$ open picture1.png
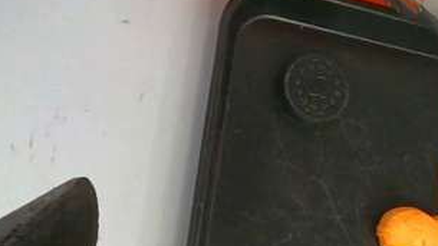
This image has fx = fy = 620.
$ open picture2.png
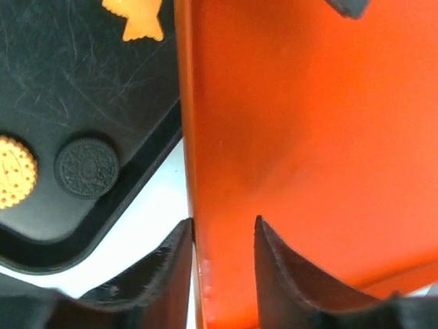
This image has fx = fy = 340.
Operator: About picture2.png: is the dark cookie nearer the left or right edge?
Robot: left
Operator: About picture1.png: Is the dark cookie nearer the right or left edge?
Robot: right
